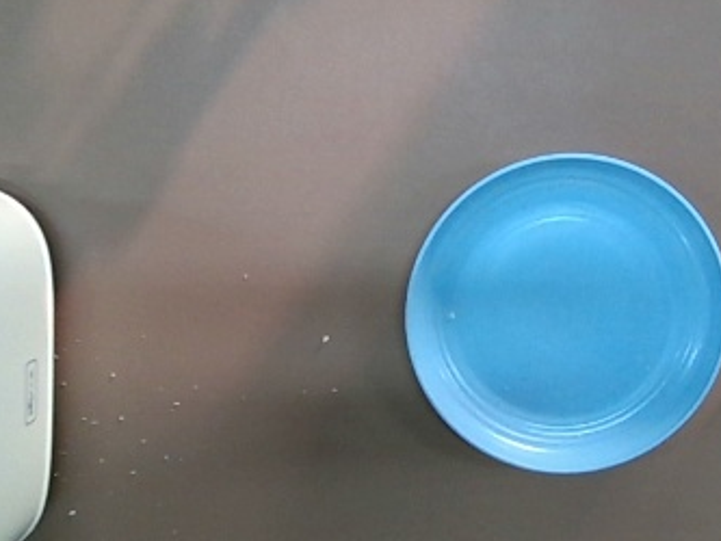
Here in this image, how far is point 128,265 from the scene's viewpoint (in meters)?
0.536

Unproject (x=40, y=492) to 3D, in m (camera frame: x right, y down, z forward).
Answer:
(-0.193, 0.135, 0.534)

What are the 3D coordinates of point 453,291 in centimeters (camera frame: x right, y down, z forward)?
(5.9, 1.3, 52.1)

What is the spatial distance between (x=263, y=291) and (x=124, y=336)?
0.301 ft

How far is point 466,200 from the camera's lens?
49.5 centimetres

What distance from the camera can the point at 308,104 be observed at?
1.690ft

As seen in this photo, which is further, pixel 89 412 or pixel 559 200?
pixel 89 412

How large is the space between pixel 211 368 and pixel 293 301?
6.8 centimetres

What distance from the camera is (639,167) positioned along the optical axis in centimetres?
50.9

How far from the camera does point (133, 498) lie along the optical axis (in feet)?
1.835

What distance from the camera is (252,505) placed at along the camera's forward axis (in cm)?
55.6

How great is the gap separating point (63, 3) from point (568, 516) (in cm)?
45.0

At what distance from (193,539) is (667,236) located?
14.20 inches

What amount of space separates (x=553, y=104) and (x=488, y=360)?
16.5cm

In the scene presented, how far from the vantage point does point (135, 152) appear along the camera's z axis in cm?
52.6

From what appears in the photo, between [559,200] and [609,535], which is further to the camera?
[609,535]

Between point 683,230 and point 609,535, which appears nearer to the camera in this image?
point 683,230

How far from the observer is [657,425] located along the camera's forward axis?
1.677ft

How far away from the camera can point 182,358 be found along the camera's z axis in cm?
54.3

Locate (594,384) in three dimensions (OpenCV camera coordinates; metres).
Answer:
(0.149, 0.072, 0.524)

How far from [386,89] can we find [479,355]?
0.176 meters
